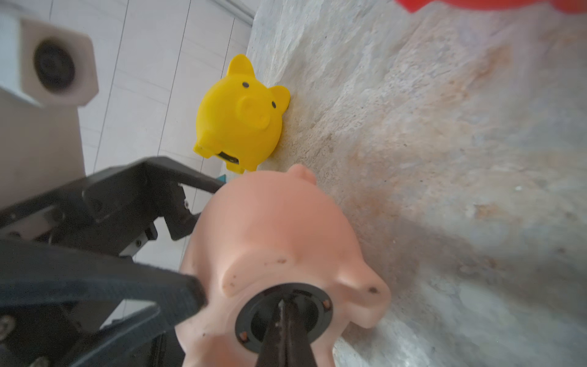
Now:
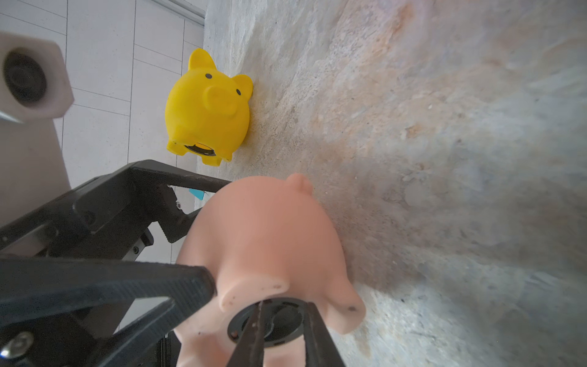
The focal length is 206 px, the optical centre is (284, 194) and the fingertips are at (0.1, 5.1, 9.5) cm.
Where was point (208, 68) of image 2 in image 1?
[246, 76]
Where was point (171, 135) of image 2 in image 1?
[198, 139]
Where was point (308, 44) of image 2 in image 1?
[358, 68]
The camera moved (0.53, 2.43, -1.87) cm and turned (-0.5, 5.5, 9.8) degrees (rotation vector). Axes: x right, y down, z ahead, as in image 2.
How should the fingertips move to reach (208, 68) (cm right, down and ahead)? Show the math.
In image 1: (246, 76)
Lens distortion: small, but non-square pixels can throw off triangulation
Depth by eye ≈ 25.1 cm
Right of the camera ≈ -9.2 cm
Down from the camera ≈ -14.3 cm
From the fingertips = (right, down, depth) - fingertips = (-9.2, -14.3, 25.1) - (0.1, 5.1, 9.5) = (-9.3, -19.4, 15.6) cm
Is that point where the fingertips would close? no
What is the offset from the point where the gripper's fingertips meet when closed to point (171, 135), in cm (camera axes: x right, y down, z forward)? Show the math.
In image 1: (198, 139)
Lens distortion: small
Corrected for the turn = (198, 139) rotated by (0.5, -5.5, -9.8) degrees = (165, 152)
Disparity in y = 152 - 135 = 17 px
Pixels from centre = 152 - 194 = -42 px
Depth = (focal length · move down - pixels from centre · move ahead) / disparity = (206 · 2.43 - (-42) · (-1.87)) / 17 = (500.58 - 78.54) / 17 = 422.04 / 17 = 24.8 cm
Right of the camera ≈ -13.5 cm
Down from the camera ≈ -6.6 cm
From the fingertips = (right, down, depth) - fingertips = (-13.5, -6.6, 24.8) - (0.1, 5.1, 9.5) = (-13.6, -11.7, 15.3) cm
Is that point where the fingertips would close? no
